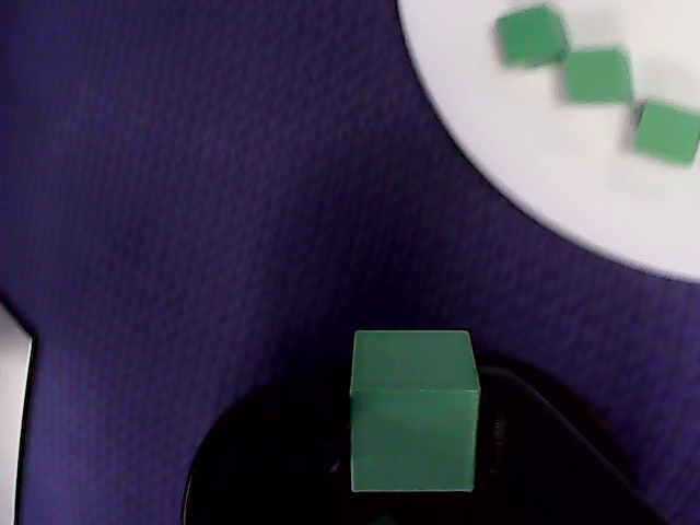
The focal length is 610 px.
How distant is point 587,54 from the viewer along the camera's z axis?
215mm

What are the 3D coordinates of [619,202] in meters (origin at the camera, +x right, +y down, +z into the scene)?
(0.093, -0.023, 0.232)

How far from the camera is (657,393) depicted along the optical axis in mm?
235

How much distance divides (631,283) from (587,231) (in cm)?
3.0

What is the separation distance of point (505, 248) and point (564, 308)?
3.7 centimetres

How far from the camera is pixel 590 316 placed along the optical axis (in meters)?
0.25

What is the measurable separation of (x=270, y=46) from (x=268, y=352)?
152 mm

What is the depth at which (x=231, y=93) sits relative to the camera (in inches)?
11.01

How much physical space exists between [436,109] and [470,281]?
7.9 centimetres

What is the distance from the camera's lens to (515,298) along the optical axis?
260 mm

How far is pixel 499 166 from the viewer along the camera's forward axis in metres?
0.25

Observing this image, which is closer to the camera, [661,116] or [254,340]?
[661,116]

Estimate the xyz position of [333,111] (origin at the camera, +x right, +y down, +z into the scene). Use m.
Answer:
(-0.029, -0.070, 0.276)

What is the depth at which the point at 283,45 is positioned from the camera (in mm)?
273

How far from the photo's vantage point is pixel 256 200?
0.28 meters

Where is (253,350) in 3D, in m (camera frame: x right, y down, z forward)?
(-0.070, 0.045, 0.289)

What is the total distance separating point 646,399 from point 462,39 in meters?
0.18

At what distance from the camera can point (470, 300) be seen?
0.880 ft

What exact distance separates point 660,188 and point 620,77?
0.162 ft
